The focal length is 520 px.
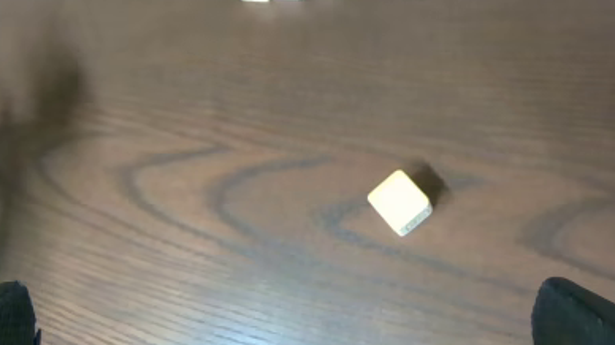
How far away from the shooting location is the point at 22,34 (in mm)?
547

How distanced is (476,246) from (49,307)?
1.158ft

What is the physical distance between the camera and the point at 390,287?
0.361 m

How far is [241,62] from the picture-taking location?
1.463ft

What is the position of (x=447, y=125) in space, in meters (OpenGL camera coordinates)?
(0.101, 0.034, -0.377)

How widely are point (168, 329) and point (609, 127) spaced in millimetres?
345

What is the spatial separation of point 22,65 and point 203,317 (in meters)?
0.351

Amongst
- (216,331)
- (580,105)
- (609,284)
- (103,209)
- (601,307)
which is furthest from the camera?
(103,209)

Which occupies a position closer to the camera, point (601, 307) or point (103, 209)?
point (601, 307)

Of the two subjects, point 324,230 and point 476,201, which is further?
point 324,230

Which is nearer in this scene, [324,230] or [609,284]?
[609,284]

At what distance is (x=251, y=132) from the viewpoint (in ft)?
1.394

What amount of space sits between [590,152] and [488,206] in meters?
0.072

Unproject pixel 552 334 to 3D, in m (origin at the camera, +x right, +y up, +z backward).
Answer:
(0.041, -0.027, -0.091)

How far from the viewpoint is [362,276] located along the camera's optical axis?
1.210 ft

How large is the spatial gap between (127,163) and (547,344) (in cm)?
41.7

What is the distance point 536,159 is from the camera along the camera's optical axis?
35.3 centimetres

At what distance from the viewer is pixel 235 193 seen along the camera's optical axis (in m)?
0.415

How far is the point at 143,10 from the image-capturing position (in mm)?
500

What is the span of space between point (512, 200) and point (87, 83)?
1.308 ft

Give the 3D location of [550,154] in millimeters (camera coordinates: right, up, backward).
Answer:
(161, 13, -351)

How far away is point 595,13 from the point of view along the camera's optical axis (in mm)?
365

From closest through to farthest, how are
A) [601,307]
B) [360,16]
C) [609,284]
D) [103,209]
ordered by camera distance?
[601,307] < [609,284] < [360,16] < [103,209]
